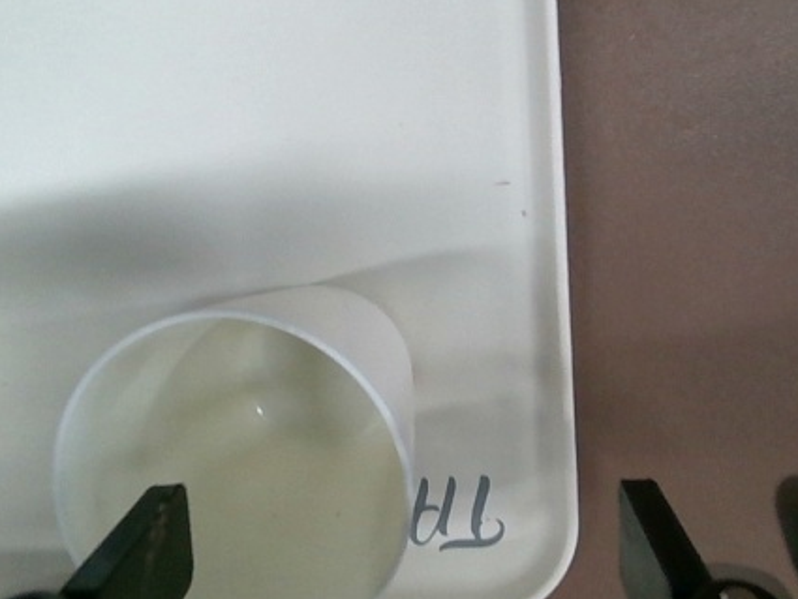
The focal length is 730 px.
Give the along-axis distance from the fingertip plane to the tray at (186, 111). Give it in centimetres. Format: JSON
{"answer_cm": 7.3}
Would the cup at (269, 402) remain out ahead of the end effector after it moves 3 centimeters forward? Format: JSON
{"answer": true}
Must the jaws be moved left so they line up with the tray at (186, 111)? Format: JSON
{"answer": true}
